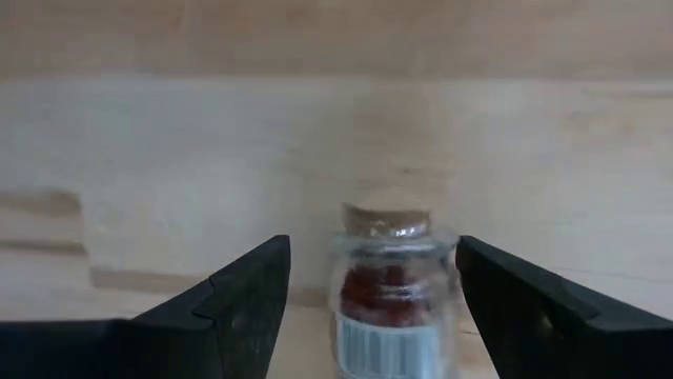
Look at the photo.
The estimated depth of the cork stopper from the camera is 12.5 centimeters.
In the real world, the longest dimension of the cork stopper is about 3.3 centimeters.
